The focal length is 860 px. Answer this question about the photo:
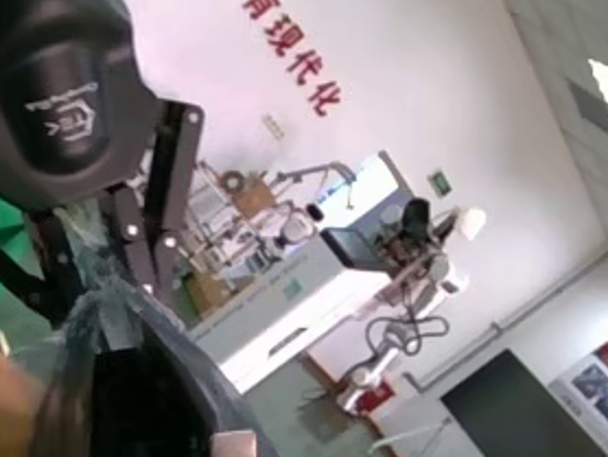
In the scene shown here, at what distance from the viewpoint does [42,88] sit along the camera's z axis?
0.282 m

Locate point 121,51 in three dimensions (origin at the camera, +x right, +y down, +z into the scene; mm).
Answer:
(-63, -61, 294)

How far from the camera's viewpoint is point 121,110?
0.992 feet

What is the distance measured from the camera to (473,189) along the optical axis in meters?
7.846

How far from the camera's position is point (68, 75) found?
28.4 centimetres

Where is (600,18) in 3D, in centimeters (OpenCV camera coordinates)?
(210.8, -151.0, 657.9)

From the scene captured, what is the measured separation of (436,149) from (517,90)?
85.9cm

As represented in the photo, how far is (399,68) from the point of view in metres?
7.271

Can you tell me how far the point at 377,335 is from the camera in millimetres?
3471

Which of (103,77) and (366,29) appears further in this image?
(366,29)

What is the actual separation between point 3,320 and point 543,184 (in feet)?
19.683

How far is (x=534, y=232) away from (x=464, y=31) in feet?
6.640

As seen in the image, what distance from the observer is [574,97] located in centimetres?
759.9

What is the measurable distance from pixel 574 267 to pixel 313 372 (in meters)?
2.924

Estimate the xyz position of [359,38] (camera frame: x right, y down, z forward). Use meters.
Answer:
(0.426, -1.526, 7.088)

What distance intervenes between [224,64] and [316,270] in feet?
12.420

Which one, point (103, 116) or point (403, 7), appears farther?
point (403, 7)

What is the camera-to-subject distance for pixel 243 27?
22.135 feet

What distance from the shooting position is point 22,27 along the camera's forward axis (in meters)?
0.270

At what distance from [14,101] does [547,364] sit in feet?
26.433
